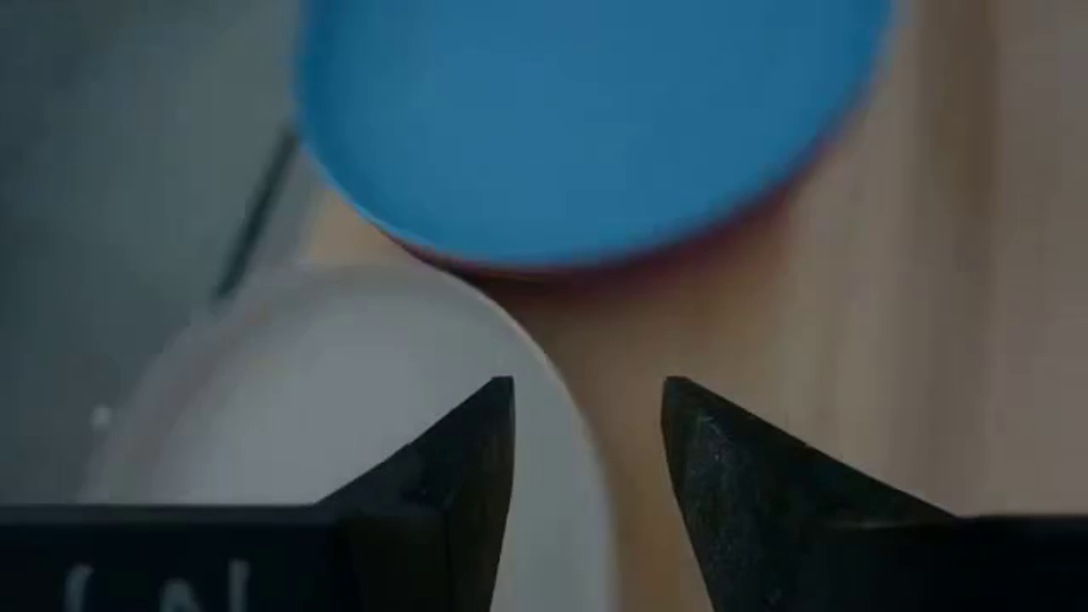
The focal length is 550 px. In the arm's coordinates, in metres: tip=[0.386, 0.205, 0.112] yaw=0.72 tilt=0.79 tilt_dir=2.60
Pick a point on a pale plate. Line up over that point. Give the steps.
Pale plate: at (342, 427)
Spot straight below the gripper: (653, 460)
Gap right in the image ≈ -0.099 m
Gap up in the image ≈ 0.011 m
Image right, in the arm's axes = (cos(yaw), sin(yaw)) = (cos(0.72), sin(0.72)) = (0.752, 0.659)
Image up, in the arm's axes = (-sin(yaw), cos(yaw)) = (-0.659, 0.752)
Move = gap right × image right + gap up × image up = -0.099 × (0.752, 0.659) + 0.011 × (-0.659, 0.752) = (-0.082, -0.057) m
New position = tip + move = (0.386, 0.205) + (-0.082, -0.057) = (0.304, 0.148) m
Distance to move = √((-0.082)² + (-0.057)²) = 0.100 m
Lined up already (within 0.02 m)? 0.100 ≥ 0.02, so no
